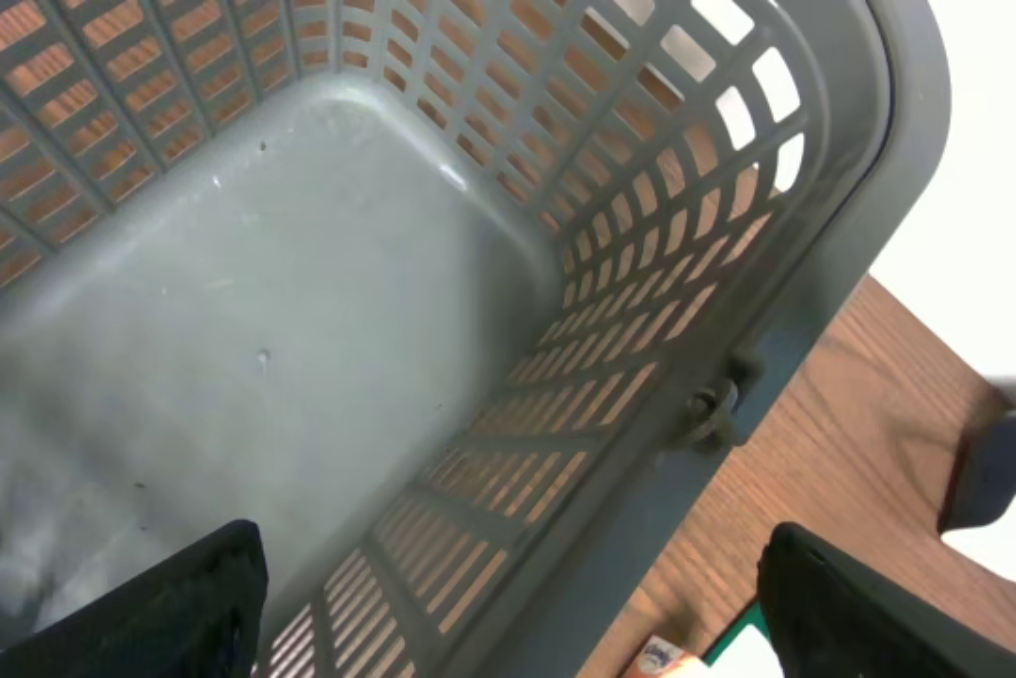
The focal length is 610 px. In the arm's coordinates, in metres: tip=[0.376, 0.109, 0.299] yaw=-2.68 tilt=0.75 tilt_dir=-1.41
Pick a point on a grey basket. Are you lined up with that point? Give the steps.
Grey basket: at (388, 338)
Spot straight below the gripper: (381, 514)
Error right in the picture ≈ -0.002 m
Error up in the picture ≈ 0.106 m
Picture right, in the arm's axes = (cos(yaw), sin(yaw)) = (cos(-2.68), sin(-2.68)) = (-0.895, -0.445)
Picture up, in the arm's axes = (-sin(yaw), cos(yaw)) = (0.445, -0.895)
Move = error right × picture right + error up × picture up = -0.002 × (-0.895, -0.445) + 0.106 × (0.445, -0.895) = (0.049, -0.094) m
Target = tip + move = (0.376, 0.109) + (0.049, -0.094) = (0.425, 0.015) m
Distance to move = √(0.049² + (-0.094)²) = 0.106 m
Lined up (within 0.02 m)? 0.106 ≥ 0.02, so no
